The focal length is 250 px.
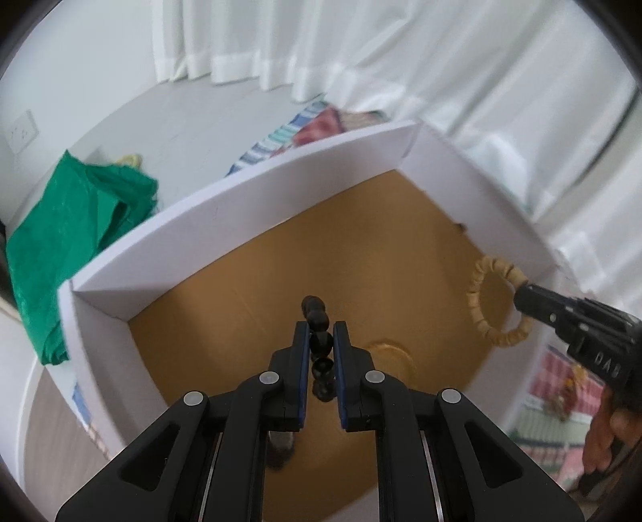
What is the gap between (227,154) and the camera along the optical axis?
35.0 centimetres

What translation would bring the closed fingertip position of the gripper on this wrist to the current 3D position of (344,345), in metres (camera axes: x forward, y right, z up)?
(-0.028, 0.011, 0.000)

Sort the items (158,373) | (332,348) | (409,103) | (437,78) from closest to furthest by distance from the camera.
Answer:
(332,348) < (158,373) < (437,78) < (409,103)

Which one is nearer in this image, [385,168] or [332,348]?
[332,348]

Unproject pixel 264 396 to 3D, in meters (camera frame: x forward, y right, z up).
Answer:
(0.071, -0.018, -0.043)

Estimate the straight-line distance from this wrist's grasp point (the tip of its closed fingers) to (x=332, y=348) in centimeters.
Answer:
1.3

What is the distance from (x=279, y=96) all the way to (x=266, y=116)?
0.356 feet

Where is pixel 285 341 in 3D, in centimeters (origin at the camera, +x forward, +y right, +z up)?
(22.5, -3.2, -7.2)

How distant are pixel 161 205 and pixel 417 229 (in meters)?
0.356

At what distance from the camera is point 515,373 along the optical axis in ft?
0.569

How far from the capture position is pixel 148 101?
17.20 inches

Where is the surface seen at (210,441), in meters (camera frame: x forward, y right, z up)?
(0.061, -0.036, -0.057)

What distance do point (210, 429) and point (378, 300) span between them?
221 millimetres

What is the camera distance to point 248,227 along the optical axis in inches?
9.70

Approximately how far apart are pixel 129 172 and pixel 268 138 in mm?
244

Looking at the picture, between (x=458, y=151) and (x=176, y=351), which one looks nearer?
(x=176, y=351)

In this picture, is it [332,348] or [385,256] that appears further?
[385,256]

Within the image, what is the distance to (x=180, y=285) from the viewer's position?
0.230m

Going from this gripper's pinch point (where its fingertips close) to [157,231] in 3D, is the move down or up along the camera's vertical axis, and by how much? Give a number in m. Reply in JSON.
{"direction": "up", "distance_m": 0.061}

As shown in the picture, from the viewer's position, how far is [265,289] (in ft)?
0.805

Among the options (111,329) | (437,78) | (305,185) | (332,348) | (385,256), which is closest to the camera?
(332,348)

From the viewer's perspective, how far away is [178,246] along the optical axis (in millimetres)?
191

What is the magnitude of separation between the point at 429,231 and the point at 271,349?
0.251m

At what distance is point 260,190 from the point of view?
213mm

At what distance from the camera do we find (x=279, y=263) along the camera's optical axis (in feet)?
0.855

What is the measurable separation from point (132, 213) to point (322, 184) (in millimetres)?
246

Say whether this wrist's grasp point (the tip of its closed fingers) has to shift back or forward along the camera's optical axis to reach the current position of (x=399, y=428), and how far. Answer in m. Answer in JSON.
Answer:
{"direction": "back", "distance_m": 0.074}
